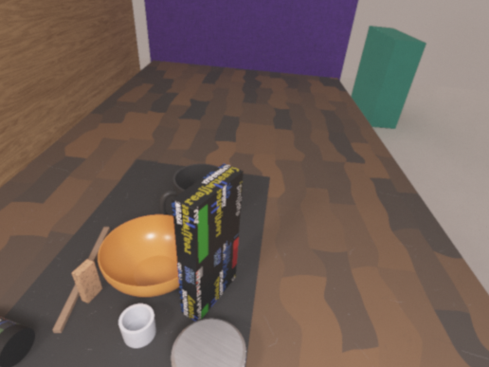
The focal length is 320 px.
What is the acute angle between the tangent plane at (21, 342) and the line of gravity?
0 degrees.
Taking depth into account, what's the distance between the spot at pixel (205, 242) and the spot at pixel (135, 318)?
6 inches.
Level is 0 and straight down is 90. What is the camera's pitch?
34 degrees.
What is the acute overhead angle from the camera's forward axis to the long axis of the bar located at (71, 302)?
4 degrees.
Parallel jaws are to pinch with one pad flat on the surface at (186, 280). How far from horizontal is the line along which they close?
0 degrees.
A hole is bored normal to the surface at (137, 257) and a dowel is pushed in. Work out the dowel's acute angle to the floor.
60 degrees.
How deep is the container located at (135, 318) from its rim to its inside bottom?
1 inch.
